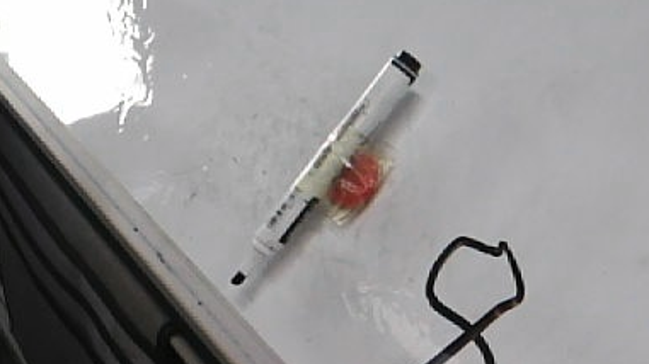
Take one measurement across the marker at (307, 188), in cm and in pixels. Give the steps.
Actual span ~ 14.2 cm
Opposite edges: (232, 283), (413, 57)
Span in pixels = sqrt((413 - 232)**2 + (283 - 57)**2) = 290 px
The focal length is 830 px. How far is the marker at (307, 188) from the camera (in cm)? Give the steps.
Distance from the camera = focal length * actual span / span in pixels = 830 * 14.2 / 290 = 40.6 cm
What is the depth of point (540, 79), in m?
0.373
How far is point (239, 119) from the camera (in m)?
0.475
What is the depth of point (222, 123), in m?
0.482
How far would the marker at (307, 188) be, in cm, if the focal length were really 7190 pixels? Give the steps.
Distance from the camera = focal length * actual span / span in pixels = 7190 * 14.2 / 290 = 352.1 cm
